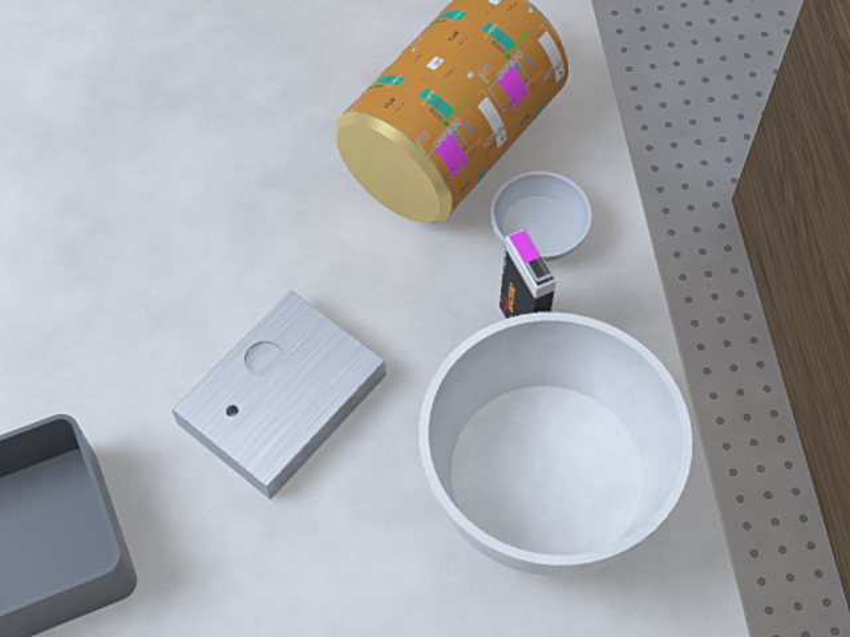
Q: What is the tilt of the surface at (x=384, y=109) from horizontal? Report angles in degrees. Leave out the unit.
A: 14
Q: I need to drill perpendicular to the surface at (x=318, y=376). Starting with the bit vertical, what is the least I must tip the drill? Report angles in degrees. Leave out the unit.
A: 0
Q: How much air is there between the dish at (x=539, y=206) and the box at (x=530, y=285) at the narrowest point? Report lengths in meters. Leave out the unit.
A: 0.017
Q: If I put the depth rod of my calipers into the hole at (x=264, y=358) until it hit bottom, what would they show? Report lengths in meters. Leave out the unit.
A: 0.003
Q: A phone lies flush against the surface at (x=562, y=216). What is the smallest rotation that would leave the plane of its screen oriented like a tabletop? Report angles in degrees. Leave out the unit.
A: 1
